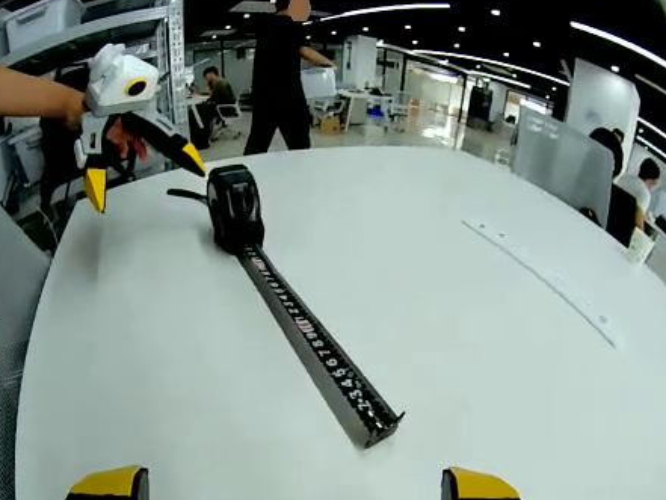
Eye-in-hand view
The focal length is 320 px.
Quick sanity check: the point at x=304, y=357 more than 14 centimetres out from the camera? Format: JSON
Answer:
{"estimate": true}
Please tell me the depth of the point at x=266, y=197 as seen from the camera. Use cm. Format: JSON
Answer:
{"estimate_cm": 46.7}
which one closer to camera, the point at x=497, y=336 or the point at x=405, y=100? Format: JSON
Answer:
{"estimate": "point at x=497, y=336"}
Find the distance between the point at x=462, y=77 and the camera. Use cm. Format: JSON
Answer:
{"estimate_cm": 493.8}
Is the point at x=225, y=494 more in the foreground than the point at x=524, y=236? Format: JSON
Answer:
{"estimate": true}
